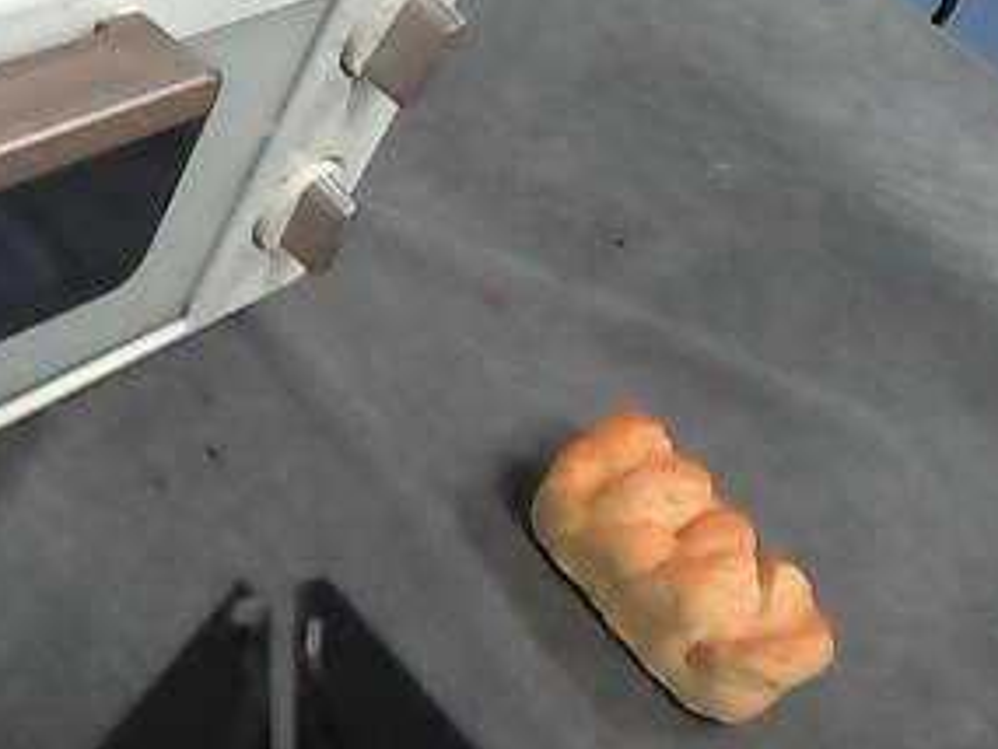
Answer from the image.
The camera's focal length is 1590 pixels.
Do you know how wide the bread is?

~2.3 inches

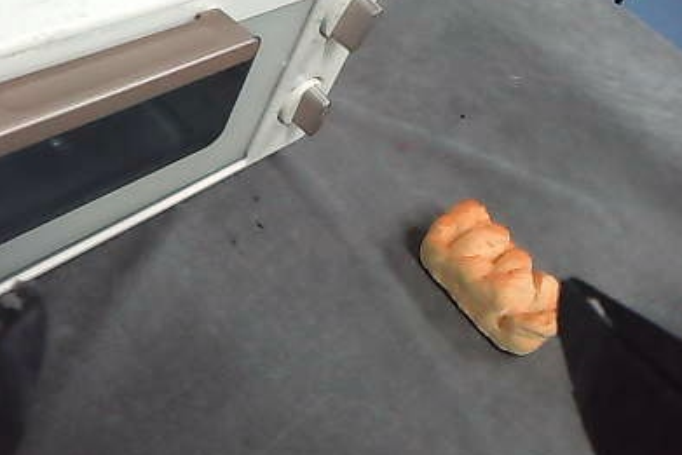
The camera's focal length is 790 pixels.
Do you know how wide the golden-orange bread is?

~2.2 inches

